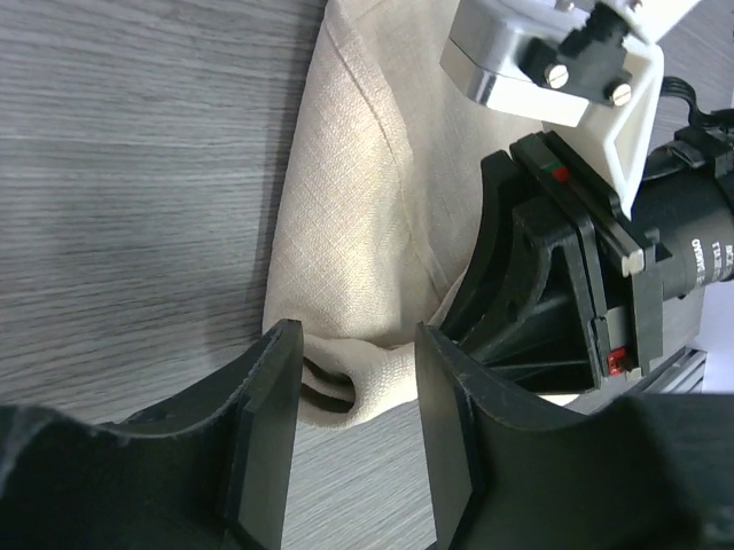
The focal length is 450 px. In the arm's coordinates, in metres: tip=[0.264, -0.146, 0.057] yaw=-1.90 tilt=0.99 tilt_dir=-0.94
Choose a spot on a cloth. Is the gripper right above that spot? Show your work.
Cloth: at (381, 203)
Going straight down, the gripper lands at: (290, 313)
Gap right in the image ≈ 0.044 m
Gap up in the image ≈ 0.044 m
Image right, in the arm's axes = (cos(yaw), sin(yaw)) = (cos(-1.90), sin(-1.90)) = (-0.323, -0.946)
Image up, in the arm's axes = (-sin(yaw), cos(yaw)) = (0.946, -0.323)
Move = gap right · image right + gap up · image up = 0.044 · (-0.323, -0.946) + 0.044 · (0.946, -0.323) = (0.027, -0.056) m
Target = tip + move = (0.264, -0.146) + (0.027, -0.056) = (0.291, -0.202) m
Distance to move = √(0.027² + (-0.056)²) = 0.062 m
Lined up (within 0.02 m)? 0.062 ≥ 0.02, so no
